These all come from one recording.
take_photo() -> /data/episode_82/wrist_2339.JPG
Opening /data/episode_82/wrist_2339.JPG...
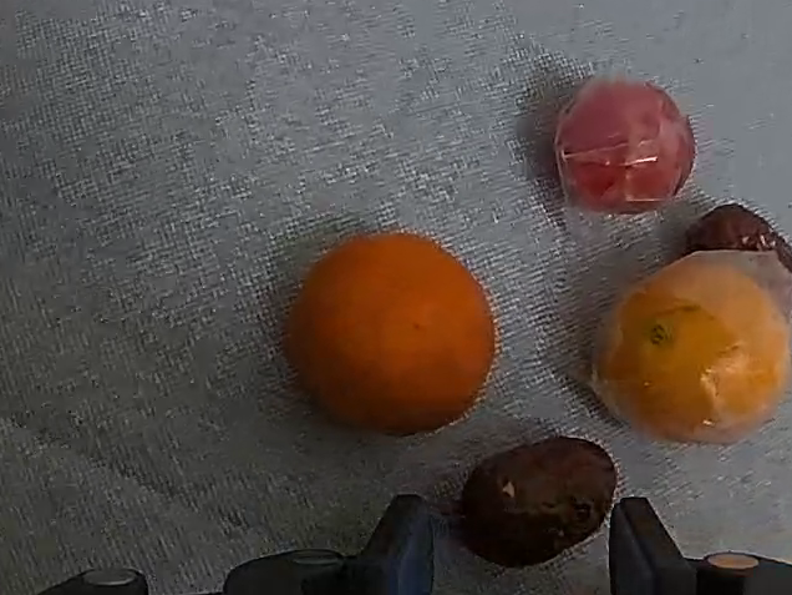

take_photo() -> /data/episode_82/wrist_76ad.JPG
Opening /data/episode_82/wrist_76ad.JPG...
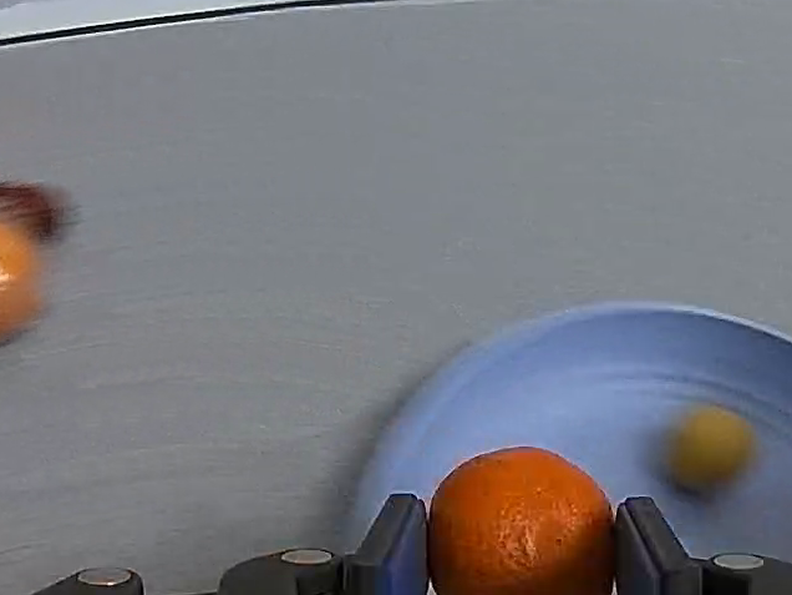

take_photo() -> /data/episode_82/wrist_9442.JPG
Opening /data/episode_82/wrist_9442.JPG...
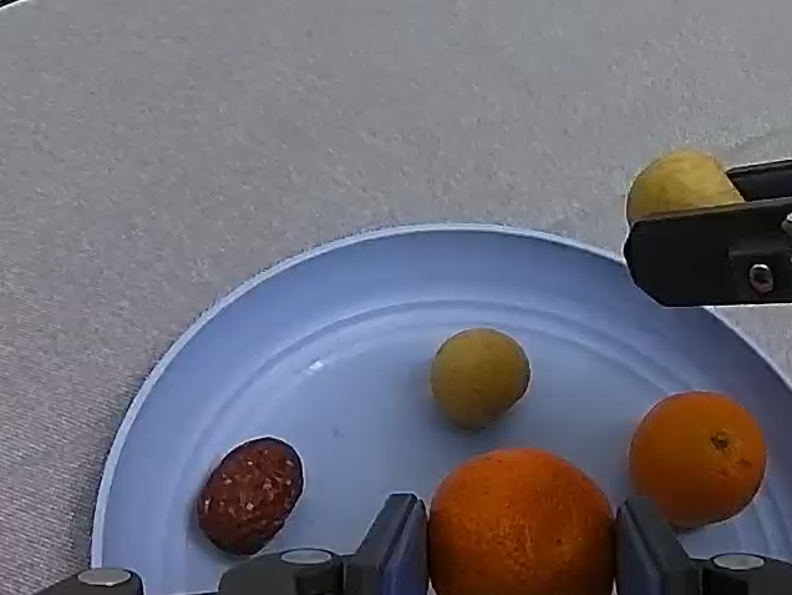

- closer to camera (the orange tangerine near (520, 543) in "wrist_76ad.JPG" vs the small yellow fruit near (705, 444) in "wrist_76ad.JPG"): The orange tangerine.
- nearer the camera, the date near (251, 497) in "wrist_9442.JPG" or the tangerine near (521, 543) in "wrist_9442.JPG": The tangerine.
